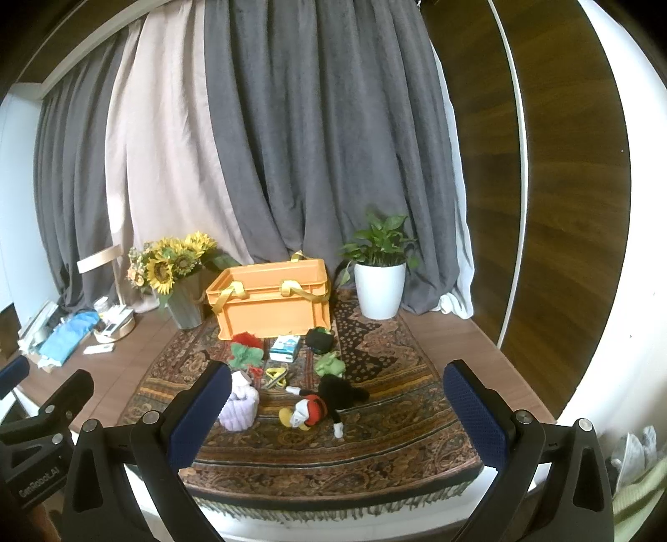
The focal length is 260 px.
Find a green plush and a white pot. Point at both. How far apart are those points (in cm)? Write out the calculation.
Green plush: at (327, 364), depth ≈ 47.5 cm
White pot: at (378, 284), depth ≈ 63.6 cm
Offset across the image ≈ 19.4 cm
Depth offset = 63.6 - 47.5 = 16.1 cm
Distance = √(offset across the image² + depth offset²) = √(19.4² + 16.1²) = 25.2 cm
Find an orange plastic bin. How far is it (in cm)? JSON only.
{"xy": [283, 298], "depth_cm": 58.1}
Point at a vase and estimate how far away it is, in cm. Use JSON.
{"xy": [186, 309], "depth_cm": 64.5}
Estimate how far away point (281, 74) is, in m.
0.552
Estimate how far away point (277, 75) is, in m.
0.544
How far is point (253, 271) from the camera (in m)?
0.720
